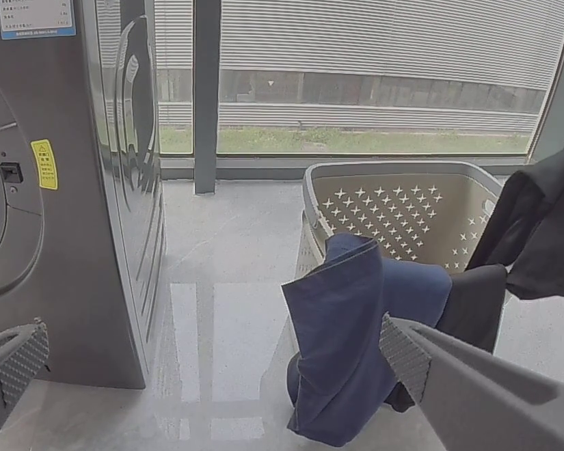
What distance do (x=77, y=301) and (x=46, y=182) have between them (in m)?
0.187

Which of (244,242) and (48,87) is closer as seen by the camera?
(48,87)

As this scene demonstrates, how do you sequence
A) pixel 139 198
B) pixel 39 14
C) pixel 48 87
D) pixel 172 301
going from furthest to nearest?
1. pixel 172 301
2. pixel 139 198
3. pixel 48 87
4. pixel 39 14

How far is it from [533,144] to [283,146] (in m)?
1.196

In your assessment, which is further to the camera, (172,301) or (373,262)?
(172,301)

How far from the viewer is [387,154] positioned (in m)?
1.354

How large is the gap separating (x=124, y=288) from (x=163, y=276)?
0.422 metres

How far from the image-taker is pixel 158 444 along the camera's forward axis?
53.7 centimetres

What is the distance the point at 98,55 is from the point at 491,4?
4.487 feet

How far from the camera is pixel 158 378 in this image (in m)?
0.630

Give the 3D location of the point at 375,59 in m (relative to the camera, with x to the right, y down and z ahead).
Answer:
(0.329, -0.532, 1.098)

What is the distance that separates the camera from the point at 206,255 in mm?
895

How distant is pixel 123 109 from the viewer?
35.2 centimetres

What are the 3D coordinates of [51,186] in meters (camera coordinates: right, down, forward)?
(-0.220, -0.031, 0.295)

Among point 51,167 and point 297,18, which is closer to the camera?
point 51,167

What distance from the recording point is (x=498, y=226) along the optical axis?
50.5 cm

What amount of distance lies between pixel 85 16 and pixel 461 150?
152.2cm

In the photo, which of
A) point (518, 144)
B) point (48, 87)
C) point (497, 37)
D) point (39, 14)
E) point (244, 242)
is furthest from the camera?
point (518, 144)

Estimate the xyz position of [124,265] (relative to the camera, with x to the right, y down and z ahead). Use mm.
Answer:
(-186, 53, 404)

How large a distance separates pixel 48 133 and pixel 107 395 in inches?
20.33

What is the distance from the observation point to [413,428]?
2.047ft

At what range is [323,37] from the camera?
1.016 meters

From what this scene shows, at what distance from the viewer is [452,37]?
43.28 inches
